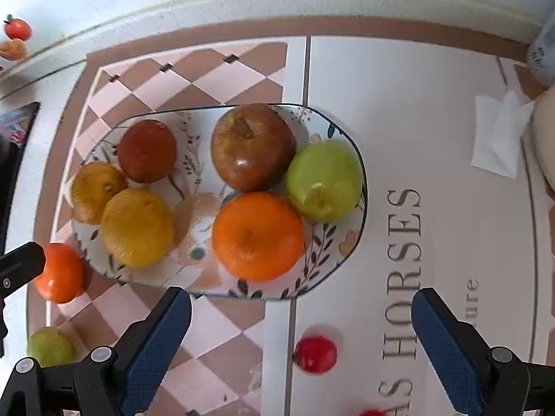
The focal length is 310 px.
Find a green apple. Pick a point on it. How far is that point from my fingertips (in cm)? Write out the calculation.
Where the fingertips would meet: pixel (302, 291), depth ≈ 12.9 cm
Green apple: pixel (324, 182), depth ≈ 18.6 cm
Forward = object depth − fingertip depth = 18.6 − 12.9 = 5.7 cm
Right of the fingertips ≈ 1.4 cm
Down from the fingertips ≈ -5.2 cm
Total distance = √(forward² + right² + down²) = √(5.7² + 1.4² + (-5.2)²) = 7.8 cm
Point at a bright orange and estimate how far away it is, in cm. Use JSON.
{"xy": [258, 235], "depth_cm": 19.0}
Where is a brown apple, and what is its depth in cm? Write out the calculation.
Position in the image: (253, 148)
Edge pixels: (217, 174), (284, 120)
Size in pixels = √((284 − 217)² + (174 − 120)²) = 86 px
Physical size ≈ 6.0 cm
Distance from the camera = focal length × physical size ÷ size in pixels = 310 × 6.0 ÷ 86 = 21.6 cm
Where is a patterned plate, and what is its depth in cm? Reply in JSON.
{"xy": [341, 247], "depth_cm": 21.5}
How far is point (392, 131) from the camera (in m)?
0.258
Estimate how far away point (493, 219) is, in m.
0.231
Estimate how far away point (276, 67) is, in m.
0.287
